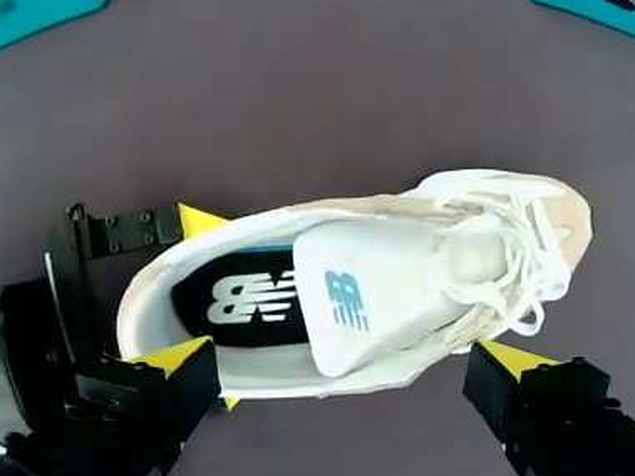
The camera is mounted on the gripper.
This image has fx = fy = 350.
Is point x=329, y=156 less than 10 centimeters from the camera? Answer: no
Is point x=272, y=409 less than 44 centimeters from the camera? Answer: yes
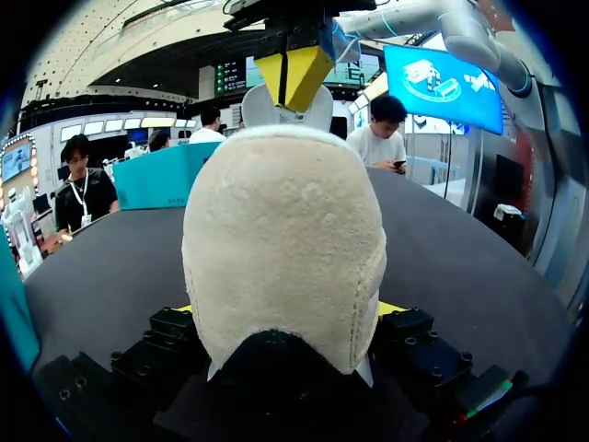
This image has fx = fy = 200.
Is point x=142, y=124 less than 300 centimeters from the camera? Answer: no
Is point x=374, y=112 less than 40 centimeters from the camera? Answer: no
